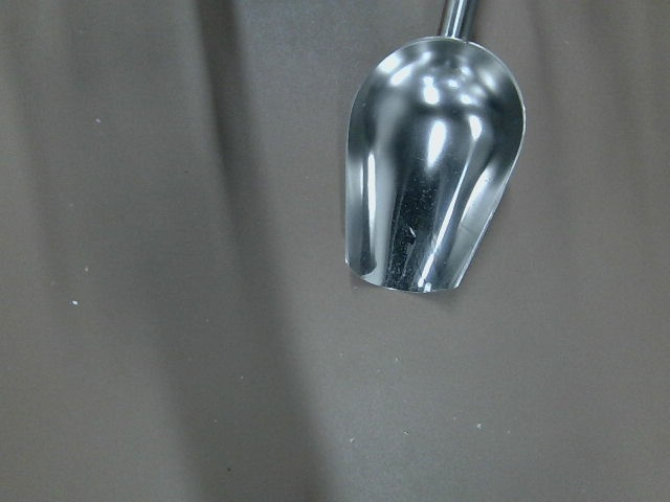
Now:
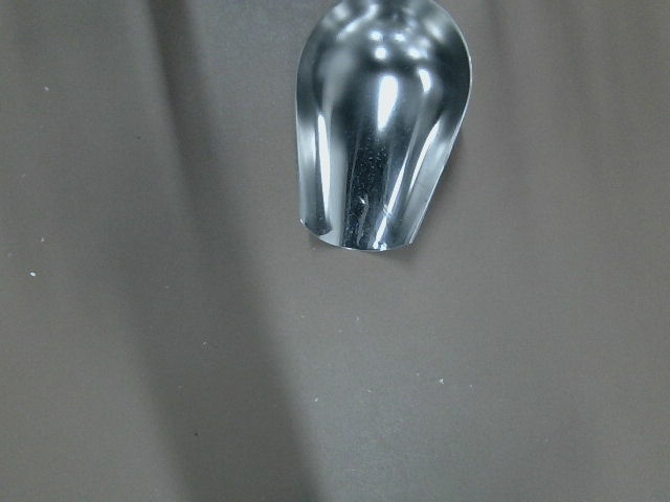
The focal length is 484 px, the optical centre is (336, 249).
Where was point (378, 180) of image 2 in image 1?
[422, 221]
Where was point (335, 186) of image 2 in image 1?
[380, 225]
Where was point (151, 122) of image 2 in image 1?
[199, 157]
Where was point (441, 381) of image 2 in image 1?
[478, 425]
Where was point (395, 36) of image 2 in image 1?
[447, 82]
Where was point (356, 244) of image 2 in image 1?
[398, 283]
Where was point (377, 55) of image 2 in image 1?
[428, 100]
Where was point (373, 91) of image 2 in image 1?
[423, 134]
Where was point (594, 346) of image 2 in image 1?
[636, 397]
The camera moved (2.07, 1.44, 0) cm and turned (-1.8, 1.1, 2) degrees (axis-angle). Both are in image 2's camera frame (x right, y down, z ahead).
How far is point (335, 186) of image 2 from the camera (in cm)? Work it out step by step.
Same point in image 1: (380, 225)
Lens distortion: small
Without the rotation = (380, 225) rotated by (1.8, -1.1, -2) degrees = (370, 208)
Shift in x = 370 − 335 = 35 px
Pixels from centre = 370 − 336 = 34 px
Depth = (focal length × move right − pixels from centre × move ahead) ÷ shift = (484 × 2.07 − 34 × 0) ÷ 35 = (1001.88 − 0) ÷ 35 = 1001.88 ÷ 35 = 28.6 cm
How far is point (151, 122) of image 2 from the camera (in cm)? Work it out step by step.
Same point in image 1: (199, 157)
Lens distortion: small
Without the rotation = (199, 157) rotated by (1.8, -1.1, -2) degrees = (185, 146)
Shift in x = 185 − 151 = 34 px
Pixels from centre = 185 − 336 = -151 px
Depth = (focal length × move right − pixels from centre × move ahead) ÷ shift = (484 × 2.07 − (-151) × 0) ÷ 34 = (1001.88 − 0) ÷ 34 = 1001.88 ÷ 34 = 29.5 cm
